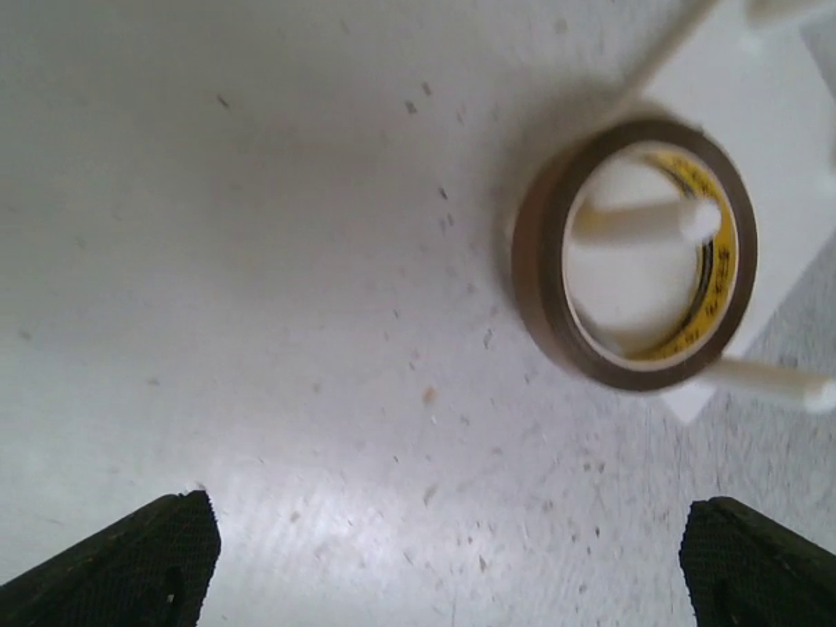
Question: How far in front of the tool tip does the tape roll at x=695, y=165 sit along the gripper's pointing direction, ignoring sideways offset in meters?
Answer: 0.134 meters

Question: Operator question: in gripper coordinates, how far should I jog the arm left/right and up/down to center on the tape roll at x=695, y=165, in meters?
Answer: right 0.088 meters, up 0.044 meters

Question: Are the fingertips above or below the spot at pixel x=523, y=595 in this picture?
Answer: above

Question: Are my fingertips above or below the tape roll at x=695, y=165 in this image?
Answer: below

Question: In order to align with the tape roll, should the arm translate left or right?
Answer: right

